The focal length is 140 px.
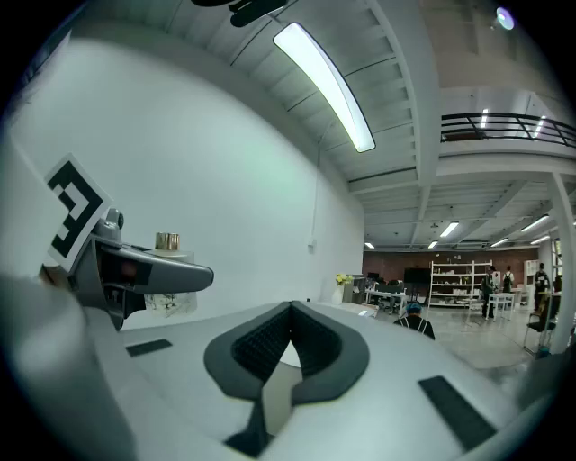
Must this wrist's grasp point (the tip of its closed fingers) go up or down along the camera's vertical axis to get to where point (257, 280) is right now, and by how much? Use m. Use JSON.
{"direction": "down", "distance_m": 0.264}

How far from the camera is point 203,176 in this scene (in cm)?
61.7

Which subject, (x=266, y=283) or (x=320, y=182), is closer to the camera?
(x=266, y=283)

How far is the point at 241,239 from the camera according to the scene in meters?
0.778

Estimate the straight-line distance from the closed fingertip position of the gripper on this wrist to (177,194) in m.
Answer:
0.713

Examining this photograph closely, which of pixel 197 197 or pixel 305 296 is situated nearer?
pixel 197 197

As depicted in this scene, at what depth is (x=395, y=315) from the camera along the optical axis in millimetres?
3368

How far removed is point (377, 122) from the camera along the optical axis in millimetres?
1047

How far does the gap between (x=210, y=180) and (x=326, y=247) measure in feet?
4.224

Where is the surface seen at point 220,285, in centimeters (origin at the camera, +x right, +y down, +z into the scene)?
(-38.0, 29.5, 66.9)

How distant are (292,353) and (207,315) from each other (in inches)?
18.86

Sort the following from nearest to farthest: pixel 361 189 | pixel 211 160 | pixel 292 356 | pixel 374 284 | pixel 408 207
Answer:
pixel 292 356, pixel 211 160, pixel 361 189, pixel 408 207, pixel 374 284

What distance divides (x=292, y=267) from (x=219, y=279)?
0.586 m

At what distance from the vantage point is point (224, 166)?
701 millimetres

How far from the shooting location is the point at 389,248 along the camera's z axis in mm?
4732

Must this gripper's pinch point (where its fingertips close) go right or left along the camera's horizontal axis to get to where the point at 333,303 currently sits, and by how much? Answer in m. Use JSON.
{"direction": "right", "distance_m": 0.437}

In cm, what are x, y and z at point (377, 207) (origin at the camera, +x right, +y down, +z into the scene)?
(205.6, -58.0, 285.6)

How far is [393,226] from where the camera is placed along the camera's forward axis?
12.229 ft

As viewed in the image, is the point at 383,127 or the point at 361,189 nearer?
the point at 383,127

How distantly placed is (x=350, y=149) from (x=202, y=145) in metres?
1.664

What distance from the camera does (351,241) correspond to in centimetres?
216.2

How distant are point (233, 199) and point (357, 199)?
2.575 metres

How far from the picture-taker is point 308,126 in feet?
4.287

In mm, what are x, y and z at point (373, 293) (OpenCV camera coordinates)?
(2861, 2119, 3986)

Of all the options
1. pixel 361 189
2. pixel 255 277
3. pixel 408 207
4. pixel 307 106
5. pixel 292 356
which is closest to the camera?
pixel 292 356

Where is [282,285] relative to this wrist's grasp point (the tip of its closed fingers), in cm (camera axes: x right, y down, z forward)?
(-5.6, 36.1, 89.6)

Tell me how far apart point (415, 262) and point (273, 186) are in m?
6.201
